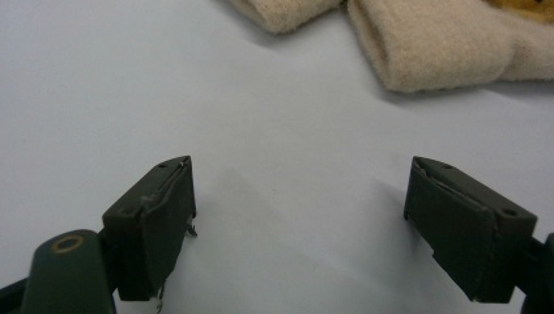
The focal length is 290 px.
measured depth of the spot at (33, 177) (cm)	11.3
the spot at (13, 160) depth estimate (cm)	11.6
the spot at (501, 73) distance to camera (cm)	12.9
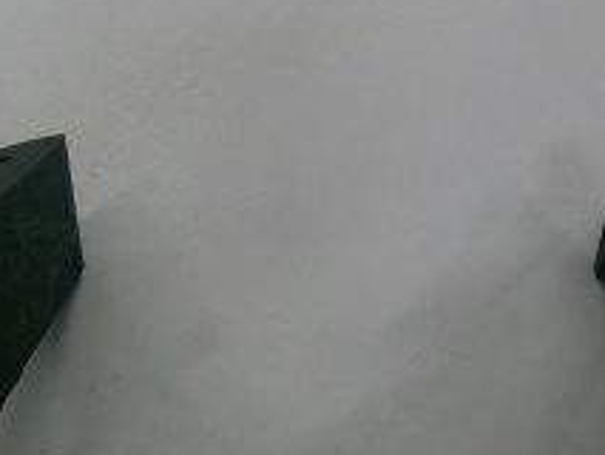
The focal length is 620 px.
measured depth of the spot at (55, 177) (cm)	8.6
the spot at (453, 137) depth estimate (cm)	11.4
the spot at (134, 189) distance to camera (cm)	10.7
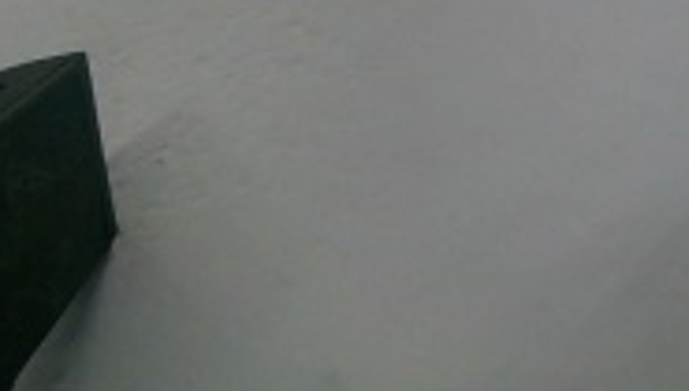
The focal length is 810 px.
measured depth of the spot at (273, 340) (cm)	9.7
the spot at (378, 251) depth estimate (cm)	9.9
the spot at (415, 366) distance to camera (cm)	9.4
